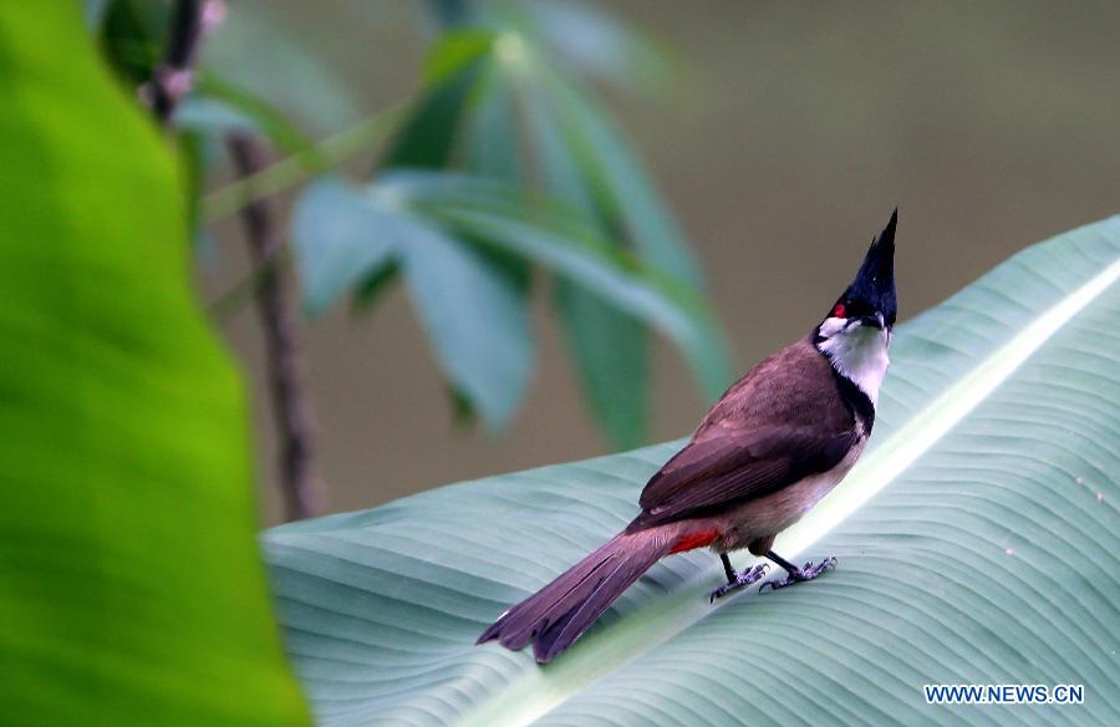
Q: Grasp planning: width of the bird near (742, 466)? In millimetres, please. Just the number.
A: 64
Q: The bird near (742, 466) — depth? In millimetres, please. Just the number.
A: 660
